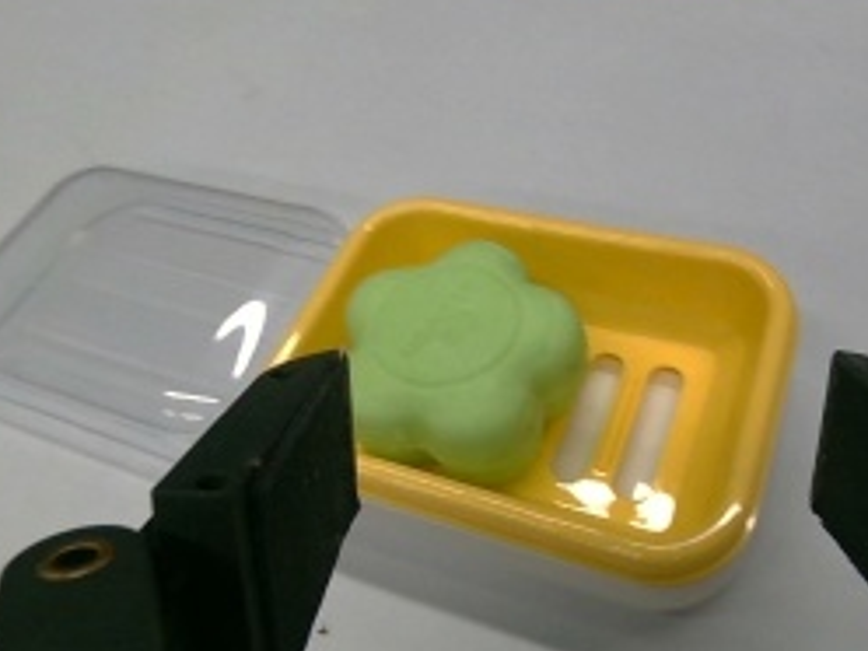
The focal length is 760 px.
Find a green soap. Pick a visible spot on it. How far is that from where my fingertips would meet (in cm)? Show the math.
Where the fingertips would meet: pixel (580, 418), depth ≈ 11.2 cm
Green soap: pixel (463, 358), depth ≈ 18.4 cm
Forward = object depth − fingertip depth = 18.4 − 11.2 = 7.2 cm
Right of the fingertips ≈ -2.2 cm
Down from the fingertips ≈ -1.0 cm
Total distance = √(forward² + right² + down²) = √(7.2² + (-2.2)² + (-1.0)²) = 7.6 cm
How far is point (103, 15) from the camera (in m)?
0.395
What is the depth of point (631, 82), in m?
0.303
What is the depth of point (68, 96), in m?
0.359
